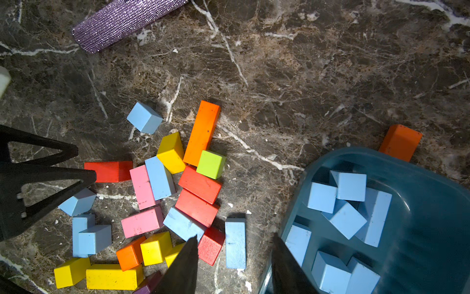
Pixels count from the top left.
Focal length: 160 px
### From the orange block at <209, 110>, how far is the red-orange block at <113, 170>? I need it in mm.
Straight line: 164 millimeters.

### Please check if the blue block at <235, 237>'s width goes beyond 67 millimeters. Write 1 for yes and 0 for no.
0

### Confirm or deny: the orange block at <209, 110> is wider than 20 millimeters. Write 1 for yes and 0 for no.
1

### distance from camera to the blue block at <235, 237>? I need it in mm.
It's roughly 230 millimeters from the lens.

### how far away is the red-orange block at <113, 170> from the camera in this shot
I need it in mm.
About 242 millimeters from the camera.

